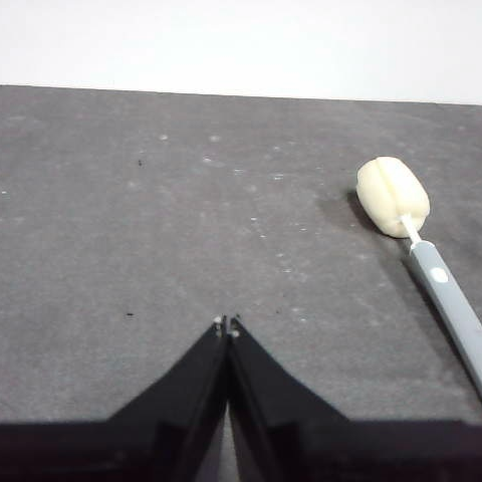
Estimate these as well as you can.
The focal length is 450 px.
How far is the fingertip position from the brush at column 445, row 287? [cm] Answer in a sentence.
Answer: The fingertips are 25.1 centimeters from the brush at column 445, row 287.
